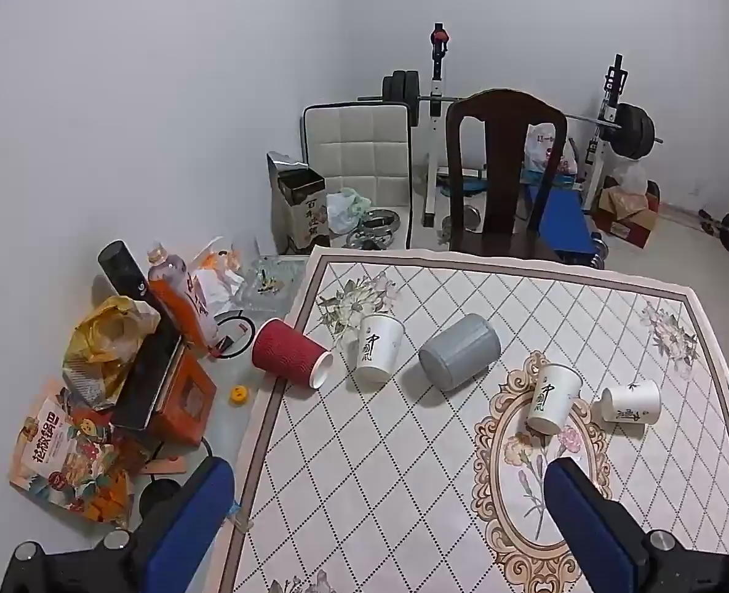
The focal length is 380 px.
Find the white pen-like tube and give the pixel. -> Not in the image
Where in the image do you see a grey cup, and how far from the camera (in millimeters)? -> (459, 351), 517 millimetres
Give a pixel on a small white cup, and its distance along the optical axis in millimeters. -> (631, 403), 444 millimetres
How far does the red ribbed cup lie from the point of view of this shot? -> 550 millimetres
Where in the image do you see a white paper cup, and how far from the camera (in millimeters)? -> (379, 347), 557 millimetres
